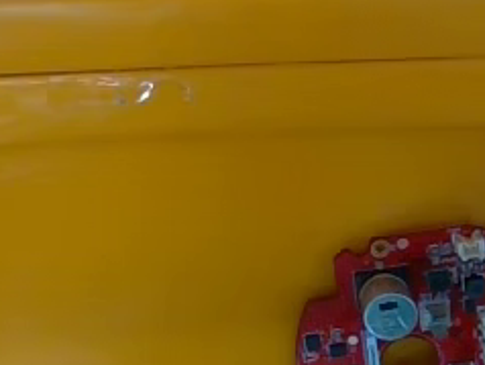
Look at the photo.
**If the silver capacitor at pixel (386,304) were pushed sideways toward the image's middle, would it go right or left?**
left

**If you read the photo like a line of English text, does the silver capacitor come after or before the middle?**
after

